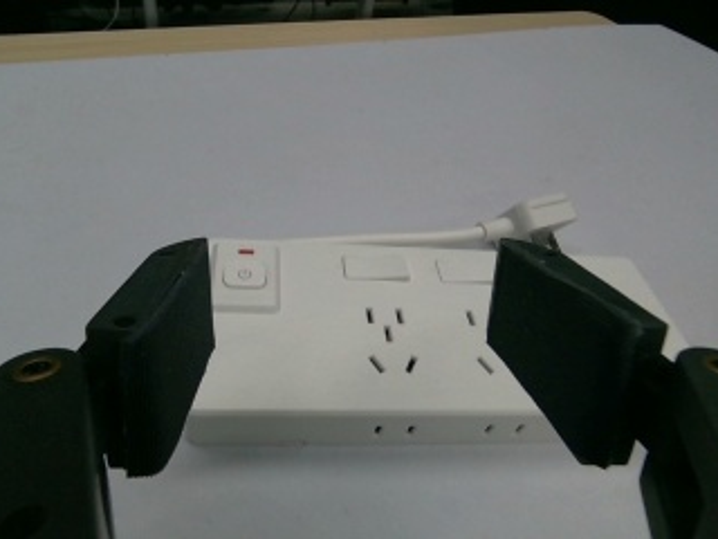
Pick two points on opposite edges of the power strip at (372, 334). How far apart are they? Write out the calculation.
Real size ≈ 8.7 cm
Edge pixels: (372, 248), (372, 443)
Apparent size = 443 - 248 = 195 px
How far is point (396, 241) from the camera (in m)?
0.245
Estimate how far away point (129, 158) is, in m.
0.297
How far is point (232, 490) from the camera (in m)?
0.174
